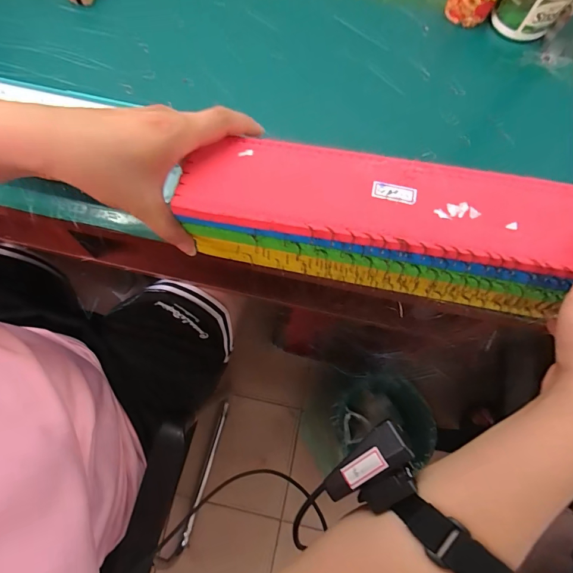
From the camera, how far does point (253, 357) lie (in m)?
1.017

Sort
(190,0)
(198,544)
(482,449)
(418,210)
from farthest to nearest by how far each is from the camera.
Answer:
(198,544) → (190,0) → (418,210) → (482,449)

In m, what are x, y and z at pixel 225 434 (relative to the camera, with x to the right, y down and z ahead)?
(-0.185, 0.444, 1.012)

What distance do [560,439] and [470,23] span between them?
1.703 feet

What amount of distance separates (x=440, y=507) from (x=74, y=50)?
2.009 feet

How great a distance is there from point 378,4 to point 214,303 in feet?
1.516

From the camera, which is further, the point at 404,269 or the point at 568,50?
the point at 568,50

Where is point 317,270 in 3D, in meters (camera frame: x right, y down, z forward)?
(0.028, -0.013, 0.364)

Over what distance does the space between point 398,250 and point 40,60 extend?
505mm

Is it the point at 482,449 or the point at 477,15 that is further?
the point at 477,15

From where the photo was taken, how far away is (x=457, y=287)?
1.175 ft

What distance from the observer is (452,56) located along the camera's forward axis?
507mm

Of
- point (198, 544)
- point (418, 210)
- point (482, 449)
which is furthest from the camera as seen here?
point (198, 544)

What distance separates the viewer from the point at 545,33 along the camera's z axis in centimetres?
51.3

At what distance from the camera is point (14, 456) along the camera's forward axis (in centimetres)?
21.8

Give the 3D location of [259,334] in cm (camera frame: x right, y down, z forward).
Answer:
(-8.0, 14.2, 98.8)

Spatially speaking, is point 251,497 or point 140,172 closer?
point 140,172

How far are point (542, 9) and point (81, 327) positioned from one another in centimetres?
70.9

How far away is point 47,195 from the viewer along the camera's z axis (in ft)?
1.272

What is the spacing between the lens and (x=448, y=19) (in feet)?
1.708

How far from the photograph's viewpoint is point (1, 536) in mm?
169

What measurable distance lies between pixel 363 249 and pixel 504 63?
15.72 inches

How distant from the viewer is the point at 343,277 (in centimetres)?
36.9
